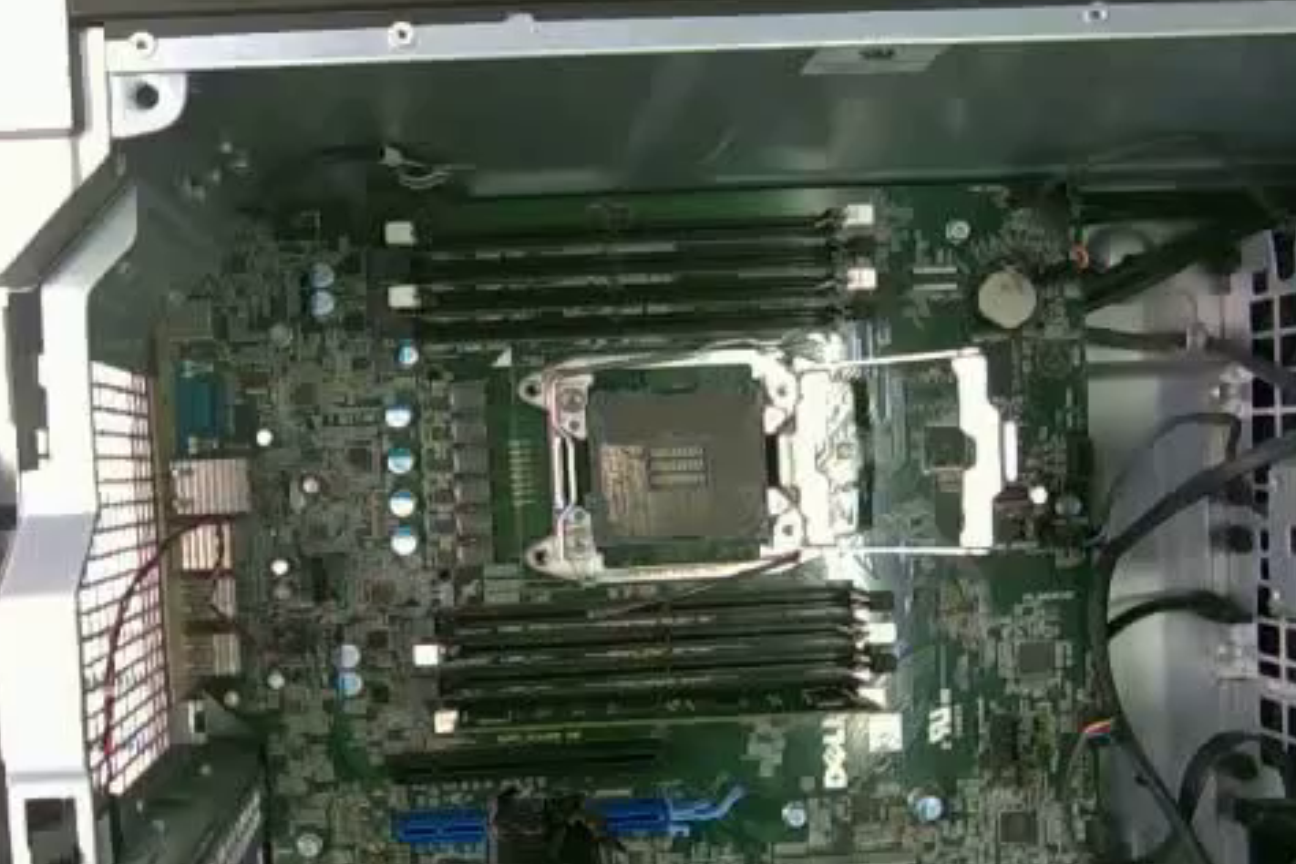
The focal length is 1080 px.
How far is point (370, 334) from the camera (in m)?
0.357
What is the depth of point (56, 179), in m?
0.208
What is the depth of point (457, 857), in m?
0.364
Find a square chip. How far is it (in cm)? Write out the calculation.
Position in the image: (676, 436)
Endpoints: (591, 460), (766, 460)
Size in pixels = 766 − 591 = 175 px
Real size ≈ 5.9 cm
Depth = focal length × real size ÷ size in pixels = 1080 × 5.9 ÷ 175 = 36.4 cm
